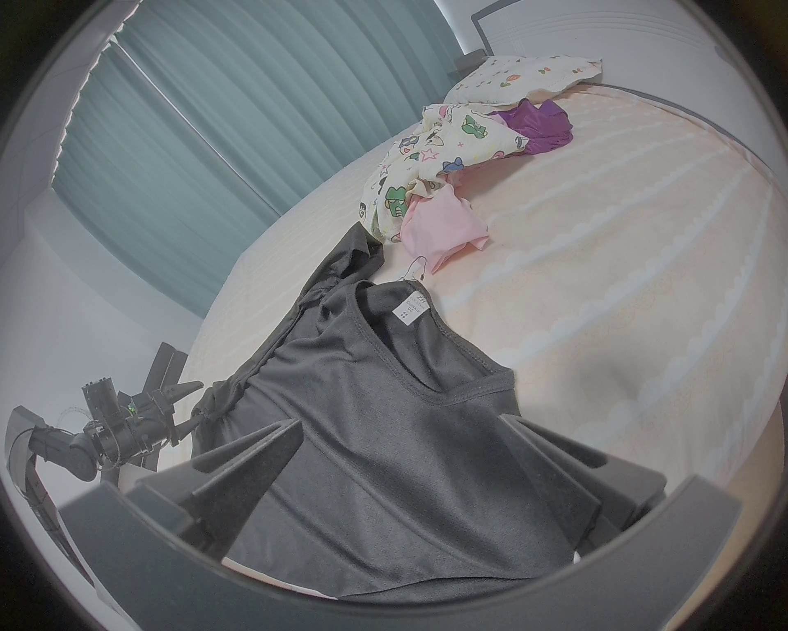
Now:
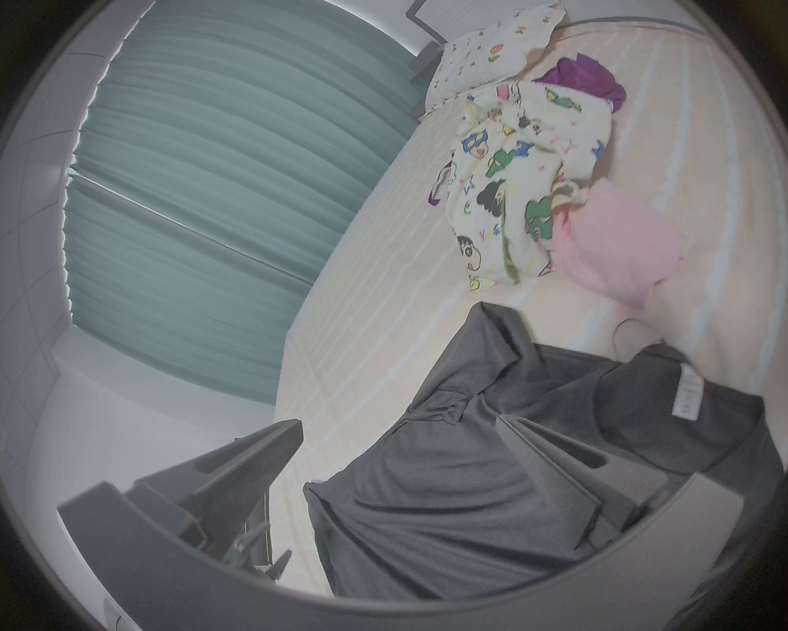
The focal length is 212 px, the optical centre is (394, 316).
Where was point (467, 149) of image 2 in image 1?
[400, 146]
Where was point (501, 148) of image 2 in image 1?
[416, 151]
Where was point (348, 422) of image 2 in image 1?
[252, 319]
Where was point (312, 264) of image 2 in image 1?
[287, 199]
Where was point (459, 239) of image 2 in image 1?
[361, 205]
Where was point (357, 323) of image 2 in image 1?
[291, 252]
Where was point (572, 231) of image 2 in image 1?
[414, 214]
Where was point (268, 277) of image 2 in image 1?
[243, 197]
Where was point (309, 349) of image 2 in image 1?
[252, 268]
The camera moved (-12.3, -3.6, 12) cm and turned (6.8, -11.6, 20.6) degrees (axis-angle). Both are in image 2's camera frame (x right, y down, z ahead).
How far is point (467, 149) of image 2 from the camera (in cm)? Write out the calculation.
Match in image 1: (400, 146)
Lens distortion: too large to triangulate
Estimated depth ≈ 23.6 cm
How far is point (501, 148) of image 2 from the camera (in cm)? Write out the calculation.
Match in image 1: (416, 151)
Lens distortion: too large to triangulate
Estimated depth ≈ 19.5 cm
